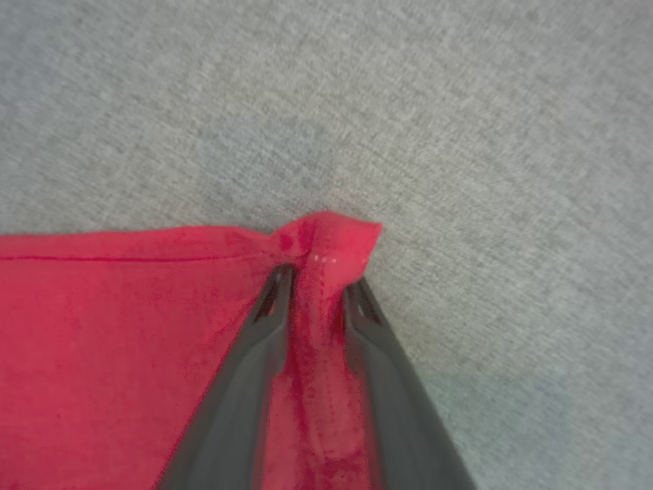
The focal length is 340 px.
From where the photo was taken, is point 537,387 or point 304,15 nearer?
point 304,15

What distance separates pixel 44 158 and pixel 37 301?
0.041m

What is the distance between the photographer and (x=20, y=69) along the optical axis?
8.0 cm

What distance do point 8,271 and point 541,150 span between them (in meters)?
0.153

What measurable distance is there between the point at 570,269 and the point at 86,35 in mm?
149

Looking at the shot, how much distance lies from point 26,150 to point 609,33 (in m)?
0.163

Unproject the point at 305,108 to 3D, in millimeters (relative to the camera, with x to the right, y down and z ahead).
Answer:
(-6, -36, 87)

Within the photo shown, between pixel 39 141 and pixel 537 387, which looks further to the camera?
pixel 537 387

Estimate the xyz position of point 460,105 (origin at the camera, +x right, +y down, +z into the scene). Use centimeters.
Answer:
(3.5, -3.7, 9.1)

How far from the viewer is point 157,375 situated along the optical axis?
94mm

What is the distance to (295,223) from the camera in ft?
0.299

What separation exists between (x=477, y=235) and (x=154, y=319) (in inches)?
3.73

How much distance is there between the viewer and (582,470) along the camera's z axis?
0.115 metres

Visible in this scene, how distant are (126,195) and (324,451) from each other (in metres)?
0.093

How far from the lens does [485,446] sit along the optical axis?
110 millimetres

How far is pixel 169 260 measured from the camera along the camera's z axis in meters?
0.090

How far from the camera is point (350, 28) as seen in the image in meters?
0.085

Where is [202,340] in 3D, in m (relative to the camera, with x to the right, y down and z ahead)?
(-0.036, 0.027, 0.093)

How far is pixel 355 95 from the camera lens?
3.45 inches

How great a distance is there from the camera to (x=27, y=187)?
8.6 centimetres
